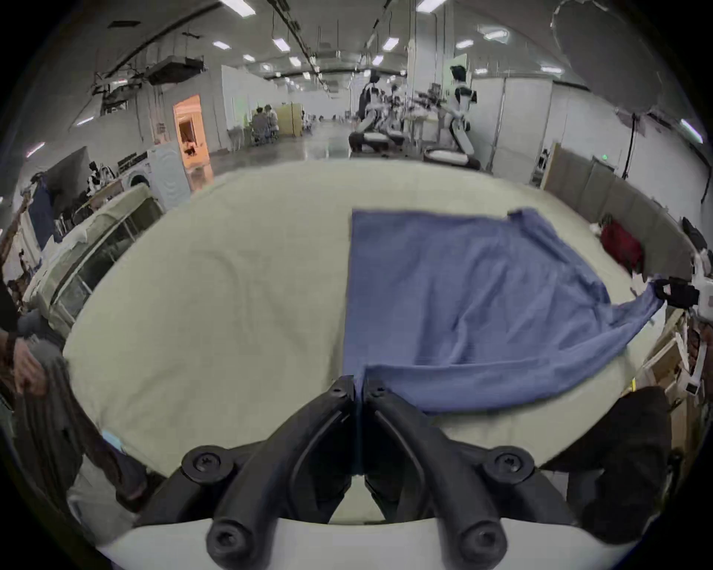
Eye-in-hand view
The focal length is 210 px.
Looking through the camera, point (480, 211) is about 19.6 in away.
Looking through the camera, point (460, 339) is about 8.5 in away.
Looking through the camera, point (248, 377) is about 7.5 in away.
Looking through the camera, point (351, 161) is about 34.2 in away.
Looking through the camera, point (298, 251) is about 13.5 in away.
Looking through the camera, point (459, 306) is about 9.8 in away.
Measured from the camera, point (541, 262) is 13.0 in away.
